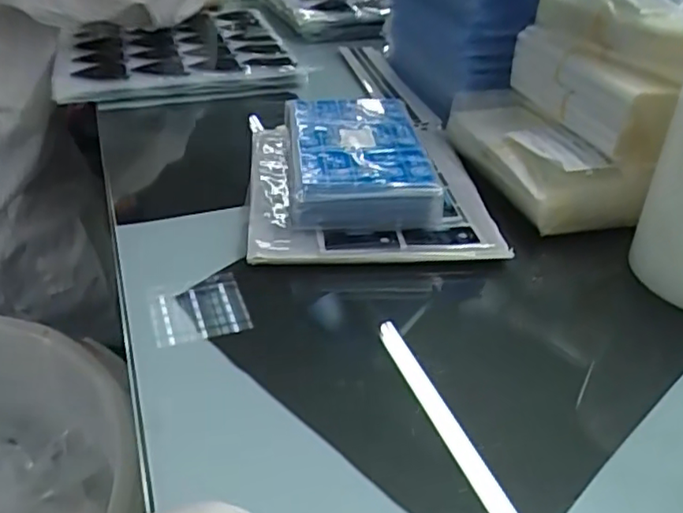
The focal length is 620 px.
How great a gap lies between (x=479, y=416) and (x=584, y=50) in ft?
3.97

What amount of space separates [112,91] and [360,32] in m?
0.42

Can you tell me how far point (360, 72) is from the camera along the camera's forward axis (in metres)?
0.98

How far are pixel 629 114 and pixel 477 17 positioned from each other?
0.22 metres

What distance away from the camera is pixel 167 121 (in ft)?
2.73

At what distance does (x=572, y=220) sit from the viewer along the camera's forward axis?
0.51 metres

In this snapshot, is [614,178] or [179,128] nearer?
[614,178]

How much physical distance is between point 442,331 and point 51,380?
3.651 ft

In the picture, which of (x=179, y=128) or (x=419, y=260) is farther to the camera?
(x=179, y=128)

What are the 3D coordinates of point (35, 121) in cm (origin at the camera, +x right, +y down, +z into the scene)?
(-40.7, -17.9, 83.2)

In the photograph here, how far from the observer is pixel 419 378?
4.959ft

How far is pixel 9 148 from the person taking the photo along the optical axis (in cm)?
85.9

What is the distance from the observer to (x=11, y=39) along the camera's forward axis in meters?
0.80

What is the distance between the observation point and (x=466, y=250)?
487 mm

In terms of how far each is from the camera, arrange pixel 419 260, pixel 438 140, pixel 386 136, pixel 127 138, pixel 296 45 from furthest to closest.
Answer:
1. pixel 296 45
2. pixel 127 138
3. pixel 438 140
4. pixel 386 136
5. pixel 419 260

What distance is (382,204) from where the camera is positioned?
0.49 metres

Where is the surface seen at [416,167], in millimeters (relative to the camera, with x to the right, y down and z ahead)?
(62, -73, 510)

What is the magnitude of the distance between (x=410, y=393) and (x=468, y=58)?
1.08 meters

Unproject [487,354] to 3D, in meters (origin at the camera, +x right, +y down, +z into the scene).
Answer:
(0.373, 0.250, 1.591)

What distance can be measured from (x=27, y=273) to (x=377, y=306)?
933mm

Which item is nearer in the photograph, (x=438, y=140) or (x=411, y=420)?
(x=438, y=140)

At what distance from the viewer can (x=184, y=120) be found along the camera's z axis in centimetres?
85.9

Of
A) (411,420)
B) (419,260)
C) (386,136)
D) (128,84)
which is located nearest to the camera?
(419,260)
